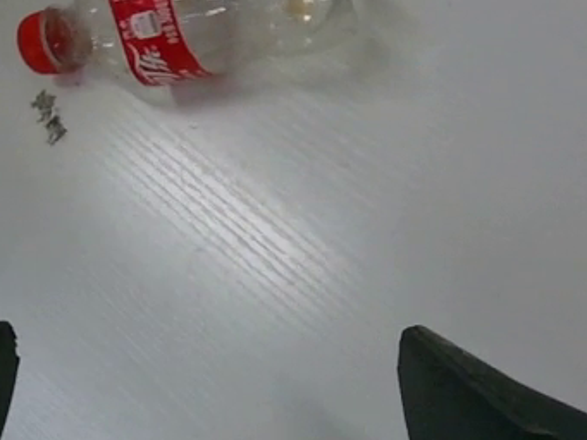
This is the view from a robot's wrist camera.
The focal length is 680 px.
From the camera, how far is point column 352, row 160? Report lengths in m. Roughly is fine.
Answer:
0.31 m
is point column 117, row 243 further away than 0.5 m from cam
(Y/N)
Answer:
N
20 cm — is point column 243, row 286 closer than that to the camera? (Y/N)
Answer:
N
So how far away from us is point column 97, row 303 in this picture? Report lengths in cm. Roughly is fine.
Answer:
32 cm
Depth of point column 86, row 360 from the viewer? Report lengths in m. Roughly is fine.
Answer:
0.31 m
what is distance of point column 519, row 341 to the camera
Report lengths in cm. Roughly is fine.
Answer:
28 cm
